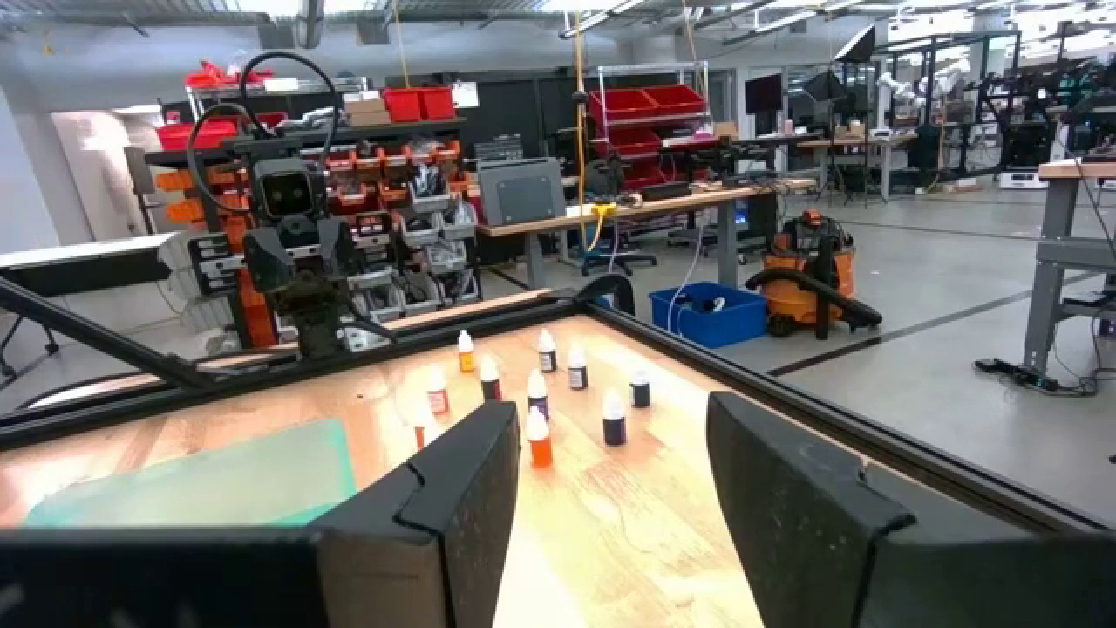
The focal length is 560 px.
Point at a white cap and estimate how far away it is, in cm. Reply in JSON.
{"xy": [536, 430], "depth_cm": 45.1}
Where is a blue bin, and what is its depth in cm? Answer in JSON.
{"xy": [729, 325], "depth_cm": 283.0}
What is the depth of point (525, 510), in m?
0.405
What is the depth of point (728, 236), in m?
3.171
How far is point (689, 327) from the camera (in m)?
2.810
